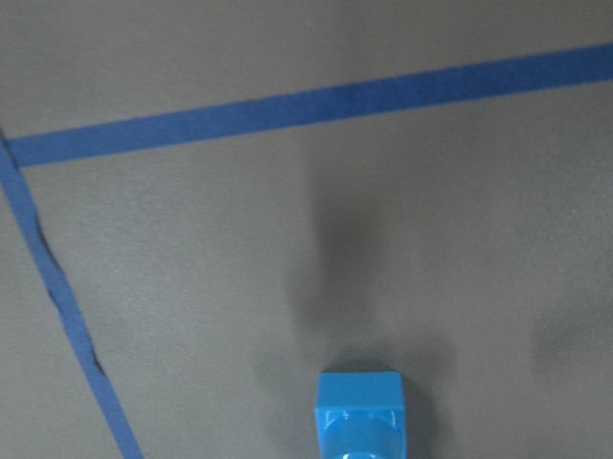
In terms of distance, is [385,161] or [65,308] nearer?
[385,161]

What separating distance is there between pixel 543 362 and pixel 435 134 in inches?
4.06

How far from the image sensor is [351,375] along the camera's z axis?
0.602ft

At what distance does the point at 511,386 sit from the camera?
181 millimetres

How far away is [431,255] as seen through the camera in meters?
0.161

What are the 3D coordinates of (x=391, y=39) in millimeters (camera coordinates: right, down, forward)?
(26, -59, 136)

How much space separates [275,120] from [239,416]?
13.4cm

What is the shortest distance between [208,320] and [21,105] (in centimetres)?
10.4

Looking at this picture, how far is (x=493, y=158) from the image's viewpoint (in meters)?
0.145

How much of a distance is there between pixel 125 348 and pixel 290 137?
11.8 cm

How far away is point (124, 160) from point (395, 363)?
0.427 ft

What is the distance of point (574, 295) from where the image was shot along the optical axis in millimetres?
162

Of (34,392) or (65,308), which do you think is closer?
(65,308)

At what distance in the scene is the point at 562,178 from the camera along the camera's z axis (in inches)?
5.73

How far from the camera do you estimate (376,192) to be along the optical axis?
153mm

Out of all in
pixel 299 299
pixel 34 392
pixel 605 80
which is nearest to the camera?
pixel 605 80

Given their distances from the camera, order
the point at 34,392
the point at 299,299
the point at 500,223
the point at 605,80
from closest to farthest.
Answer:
the point at 605,80 → the point at 500,223 → the point at 299,299 → the point at 34,392

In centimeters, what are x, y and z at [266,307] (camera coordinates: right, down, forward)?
(-1.6, 3.0, 17.7)

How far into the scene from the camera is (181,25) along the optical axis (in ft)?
0.460

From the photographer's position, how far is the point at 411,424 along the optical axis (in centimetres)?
19.5

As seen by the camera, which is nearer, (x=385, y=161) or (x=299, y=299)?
(x=385, y=161)

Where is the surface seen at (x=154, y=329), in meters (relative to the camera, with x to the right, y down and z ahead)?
(-0.064, 0.041, 0.187)

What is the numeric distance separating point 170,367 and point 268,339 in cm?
4.8
